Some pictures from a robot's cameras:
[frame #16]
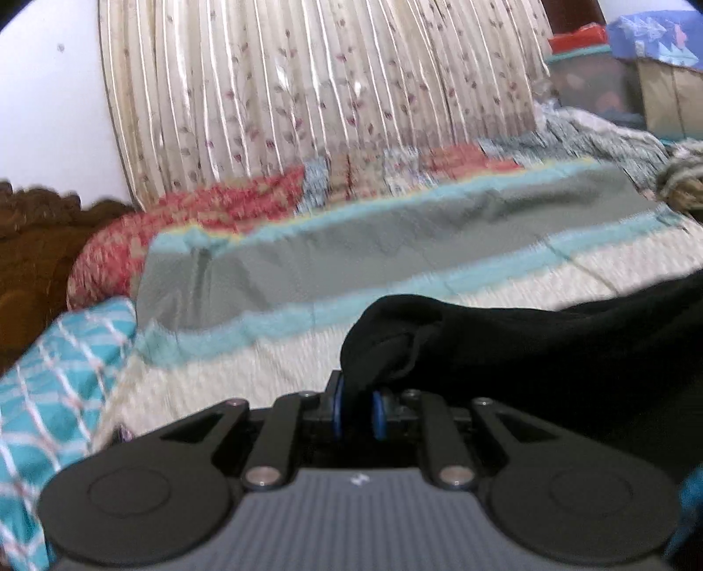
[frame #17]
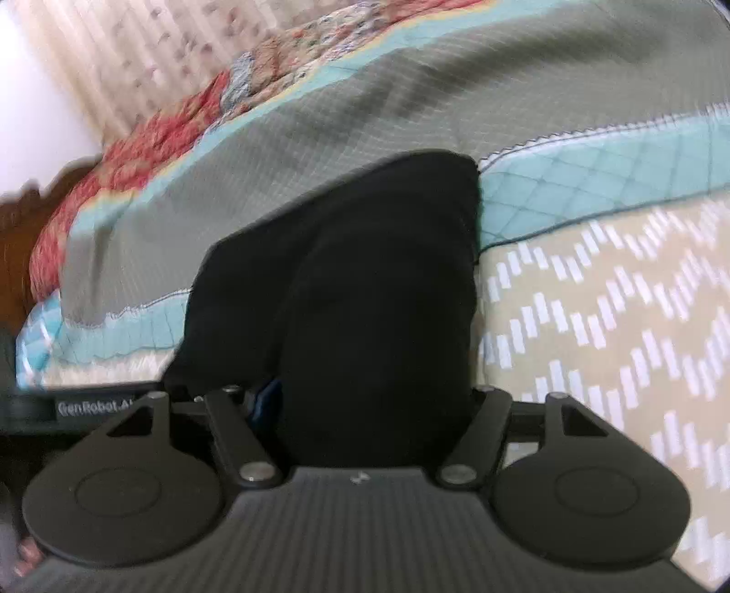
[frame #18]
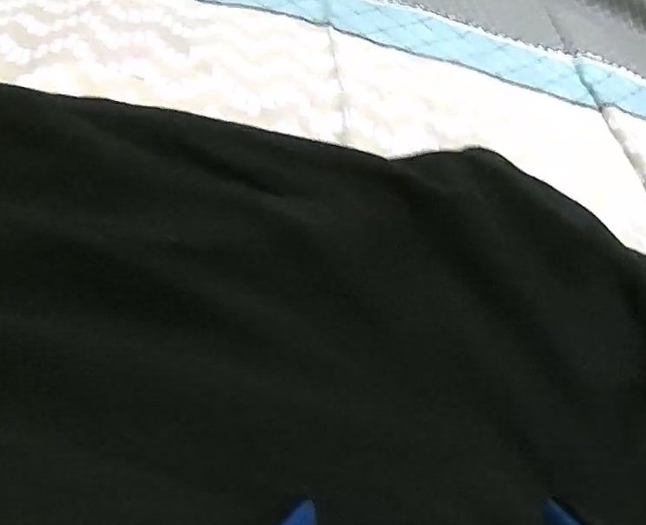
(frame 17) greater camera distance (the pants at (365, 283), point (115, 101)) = point (115, 101)
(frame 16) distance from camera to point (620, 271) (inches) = 15.2
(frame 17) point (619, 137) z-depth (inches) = 6.7
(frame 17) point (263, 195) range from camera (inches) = 16.5
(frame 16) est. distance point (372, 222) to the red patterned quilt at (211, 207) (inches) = 22.9
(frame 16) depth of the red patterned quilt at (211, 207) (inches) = 37.4
